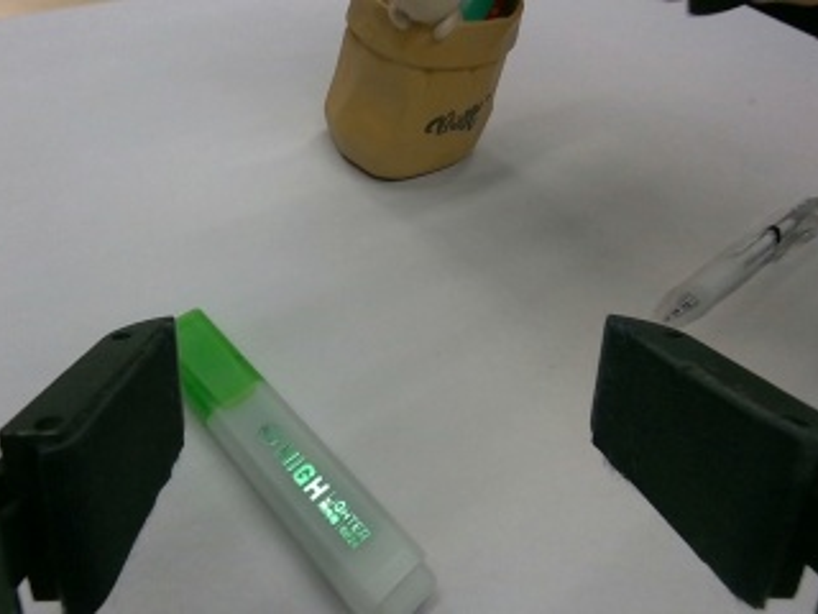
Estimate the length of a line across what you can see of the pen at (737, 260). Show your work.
Actual span ≈ 1.9 cm
Edges: (727, 246), (751, 279)
Apparent span = √((751 - 727)² + (279 - 246)²) = 41 px
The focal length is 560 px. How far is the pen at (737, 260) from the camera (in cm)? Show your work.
Distance = focal length · actual span / apparent span = 560 · 1.9 / 41 = 26.0 cm
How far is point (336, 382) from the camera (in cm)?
20.3
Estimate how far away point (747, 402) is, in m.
0.07
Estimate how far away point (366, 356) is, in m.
0.21
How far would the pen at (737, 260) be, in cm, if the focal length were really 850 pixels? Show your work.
Distance = focal length · actual span / apparent span = 850 · 1.9 / 41 = 39.4 cm
